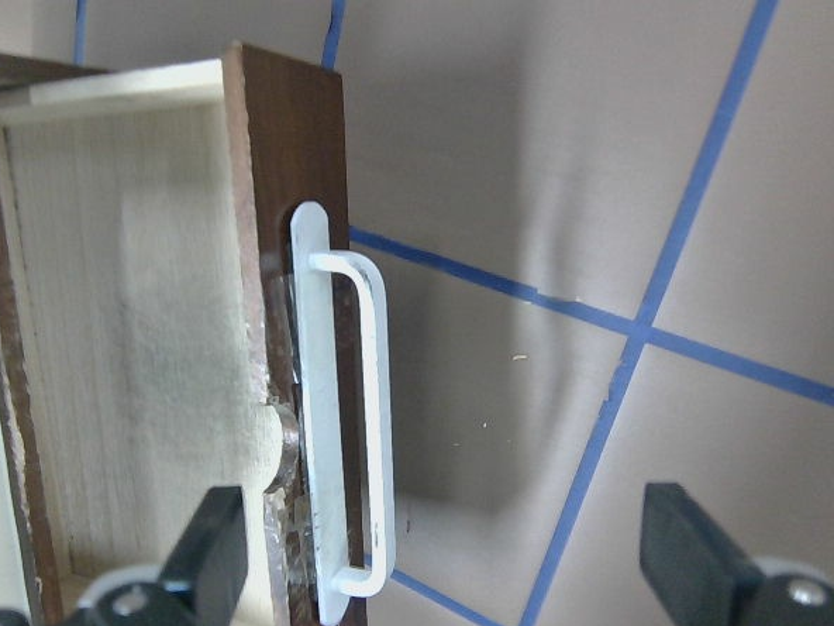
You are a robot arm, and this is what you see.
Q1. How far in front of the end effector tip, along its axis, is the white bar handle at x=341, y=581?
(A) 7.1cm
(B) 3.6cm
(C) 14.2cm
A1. (C) 14.2cm

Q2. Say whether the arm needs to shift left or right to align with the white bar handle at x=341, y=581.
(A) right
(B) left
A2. (B) left

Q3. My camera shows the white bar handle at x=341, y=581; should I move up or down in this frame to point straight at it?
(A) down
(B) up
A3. (A) down

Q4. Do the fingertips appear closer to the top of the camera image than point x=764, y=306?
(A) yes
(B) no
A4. (B) no

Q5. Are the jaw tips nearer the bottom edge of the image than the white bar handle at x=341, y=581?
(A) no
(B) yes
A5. (A) no

